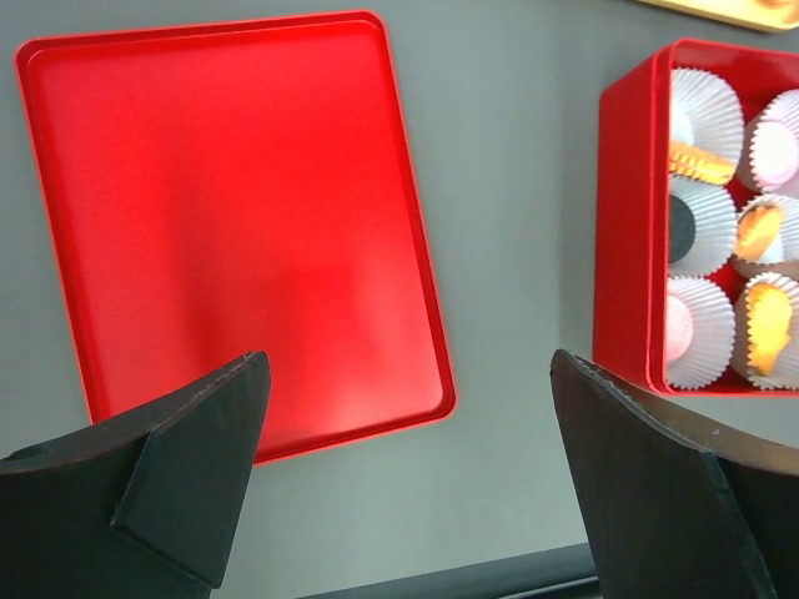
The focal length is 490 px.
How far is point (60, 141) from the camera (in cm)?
26.4
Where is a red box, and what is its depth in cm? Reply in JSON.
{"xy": [631, 275], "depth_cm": 28.7}
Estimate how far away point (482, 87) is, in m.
0.31
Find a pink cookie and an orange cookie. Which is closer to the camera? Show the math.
Pink cookie: pixel (678, 315), depth ≈ 32.0 cm
Orange cookie: pixel (689, 161), depth ≈ 29.0 cm
Compare the depths: 29.0 < 32.0
Closer: orange cookie
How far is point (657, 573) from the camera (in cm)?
8.5
